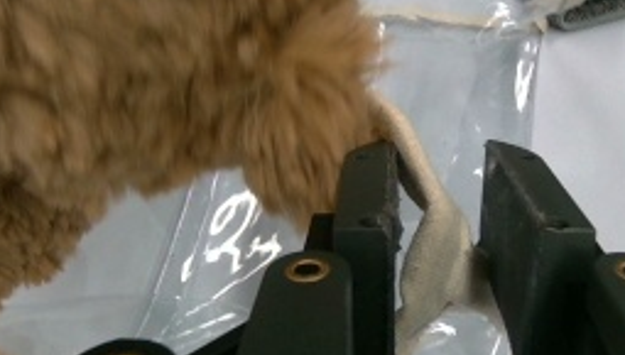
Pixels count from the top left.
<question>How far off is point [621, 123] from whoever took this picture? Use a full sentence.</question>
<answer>The camera sees point [621, 123] at a depth of 28.3 cm.</answer>
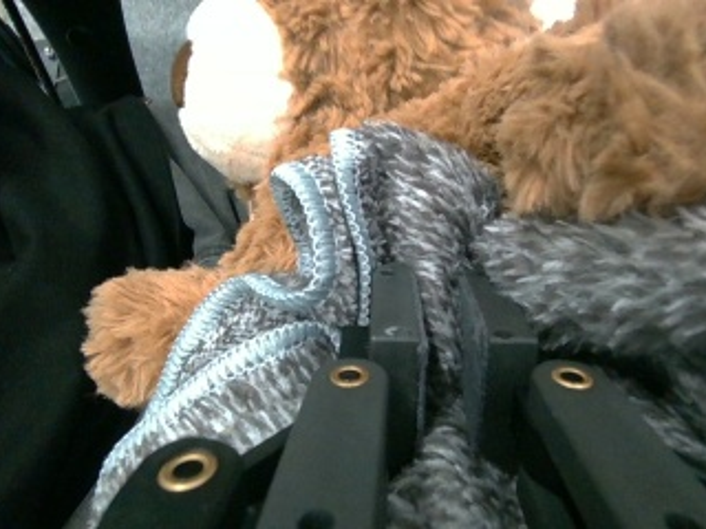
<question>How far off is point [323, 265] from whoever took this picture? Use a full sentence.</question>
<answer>The camera sees point [323, 265] at a depth of 10.3 cm.</answer>
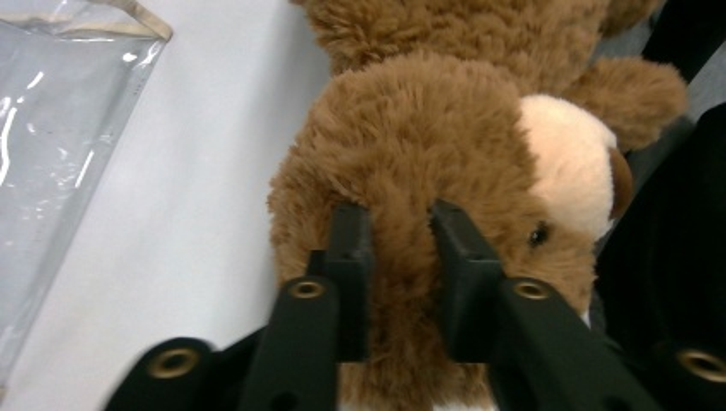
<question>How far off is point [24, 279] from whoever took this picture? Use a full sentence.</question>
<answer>The camera sees point [24, 279] at a depth of 21.0 cm.</answer>
